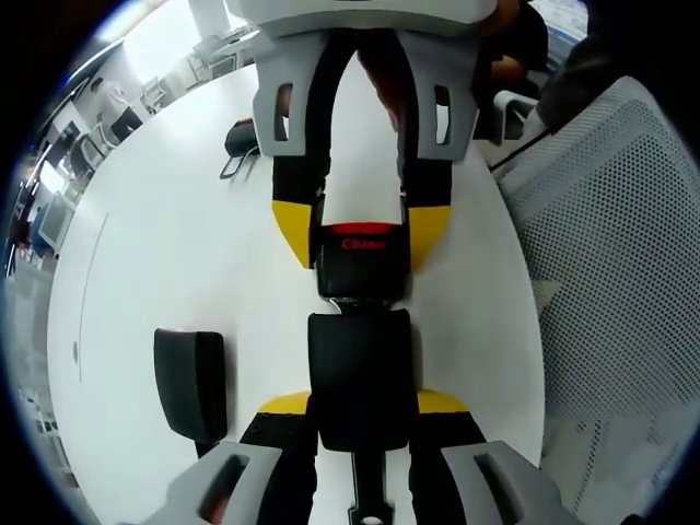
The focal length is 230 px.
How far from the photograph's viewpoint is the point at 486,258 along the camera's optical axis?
0.461 feet

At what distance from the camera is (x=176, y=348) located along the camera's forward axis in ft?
0.337

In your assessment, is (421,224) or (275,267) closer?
(421,224)

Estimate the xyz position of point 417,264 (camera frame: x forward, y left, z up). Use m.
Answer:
(0.127, -0.032, 0.008)

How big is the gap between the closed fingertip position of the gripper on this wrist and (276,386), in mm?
55

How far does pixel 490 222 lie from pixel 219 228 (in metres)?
0.211

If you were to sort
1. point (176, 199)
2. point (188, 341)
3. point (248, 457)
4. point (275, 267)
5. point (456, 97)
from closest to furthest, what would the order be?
point (248, 457) < point (456, 97) < point (188, 341) < point (275, 267) < point (176, 199)

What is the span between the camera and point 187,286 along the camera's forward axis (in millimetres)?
145

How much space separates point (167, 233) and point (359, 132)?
20.7 cm

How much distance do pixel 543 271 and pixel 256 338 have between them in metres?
0.224

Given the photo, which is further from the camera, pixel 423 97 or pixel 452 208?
pixel 452 208

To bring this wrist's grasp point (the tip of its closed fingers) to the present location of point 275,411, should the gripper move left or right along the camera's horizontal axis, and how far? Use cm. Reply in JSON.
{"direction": "left", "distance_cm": 3.7}

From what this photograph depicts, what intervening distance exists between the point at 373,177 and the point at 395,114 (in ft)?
0.225

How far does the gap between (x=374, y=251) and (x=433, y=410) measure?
8.0 centimetres

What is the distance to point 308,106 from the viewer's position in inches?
3.00

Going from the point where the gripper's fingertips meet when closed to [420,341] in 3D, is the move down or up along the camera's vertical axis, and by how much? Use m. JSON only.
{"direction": "up", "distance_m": 0.022}

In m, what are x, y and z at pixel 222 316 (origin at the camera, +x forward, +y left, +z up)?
(0.137, 0.094, -0.026)

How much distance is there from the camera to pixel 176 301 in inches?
5.58

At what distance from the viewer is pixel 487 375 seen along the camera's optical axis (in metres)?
0.117

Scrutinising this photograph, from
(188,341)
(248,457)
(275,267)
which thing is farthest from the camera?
(275,267)

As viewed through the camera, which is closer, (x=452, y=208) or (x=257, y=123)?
(x=257, y=123)

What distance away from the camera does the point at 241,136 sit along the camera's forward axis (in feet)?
0.555

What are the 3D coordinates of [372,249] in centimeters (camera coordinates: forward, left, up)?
(11.8, -0.6, 1.4)

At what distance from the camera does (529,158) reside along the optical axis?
0.139 meters

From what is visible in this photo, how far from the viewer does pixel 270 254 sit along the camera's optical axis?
149 millimetres

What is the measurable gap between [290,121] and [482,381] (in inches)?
6.69

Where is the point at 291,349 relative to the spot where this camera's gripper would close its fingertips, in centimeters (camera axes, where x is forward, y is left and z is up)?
(1.3, 4.4, 1.6)
